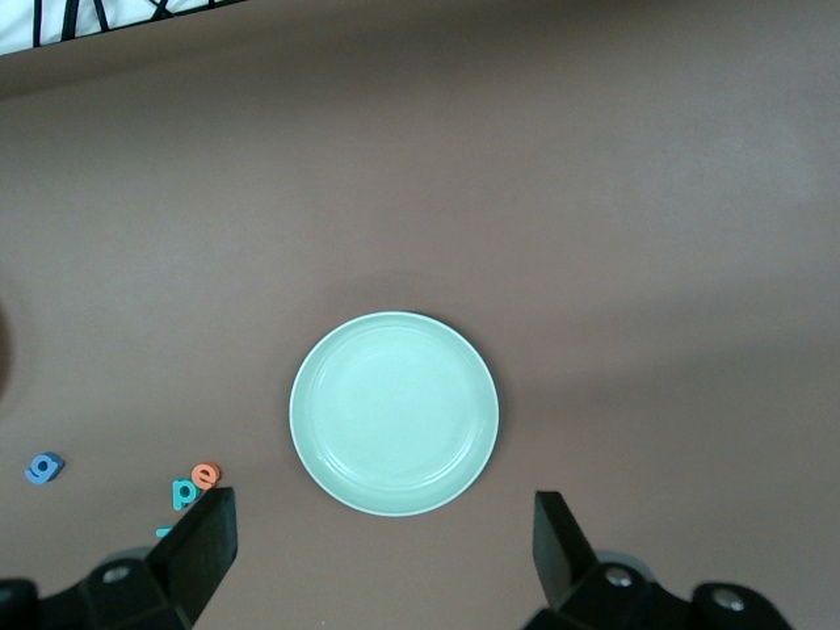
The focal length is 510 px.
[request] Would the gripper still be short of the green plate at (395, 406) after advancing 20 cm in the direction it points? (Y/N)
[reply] Y.
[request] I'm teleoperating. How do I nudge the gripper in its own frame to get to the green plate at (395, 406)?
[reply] Left 1.3 cm, down 6.7 cm, forward 33.2 cm.
